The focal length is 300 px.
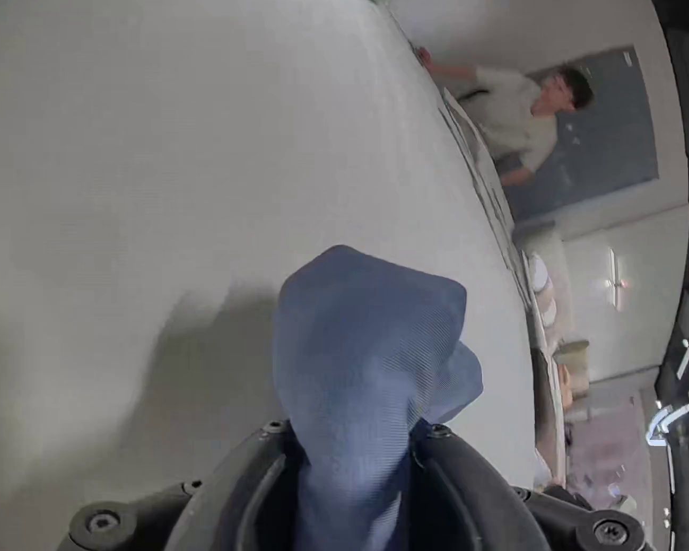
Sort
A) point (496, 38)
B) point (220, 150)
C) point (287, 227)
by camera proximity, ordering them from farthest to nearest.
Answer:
point (496, 38) → point (287, 227) → point (220, 150)

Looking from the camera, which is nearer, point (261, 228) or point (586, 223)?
point (261, 228)

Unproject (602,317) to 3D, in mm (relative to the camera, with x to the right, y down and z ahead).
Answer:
(3720, 576, 3273)

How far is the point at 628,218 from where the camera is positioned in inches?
91.19

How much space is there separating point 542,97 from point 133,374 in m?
1.71

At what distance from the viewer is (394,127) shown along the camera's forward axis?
42.8 centimetres

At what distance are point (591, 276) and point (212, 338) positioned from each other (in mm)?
4254

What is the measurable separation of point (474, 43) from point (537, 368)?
2656mm

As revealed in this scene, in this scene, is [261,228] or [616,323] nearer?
[261,228]

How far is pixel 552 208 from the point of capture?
2672 mm

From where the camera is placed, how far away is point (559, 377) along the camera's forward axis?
154.06 inches

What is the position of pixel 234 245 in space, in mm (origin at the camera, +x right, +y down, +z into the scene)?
(-61, -17, 160)

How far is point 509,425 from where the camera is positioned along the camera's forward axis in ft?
1.87

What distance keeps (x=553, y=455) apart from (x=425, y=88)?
9.556 ft

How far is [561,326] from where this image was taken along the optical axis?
339.1 centimetres

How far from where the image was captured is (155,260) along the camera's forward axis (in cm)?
12.3

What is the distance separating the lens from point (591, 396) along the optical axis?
444.6cm

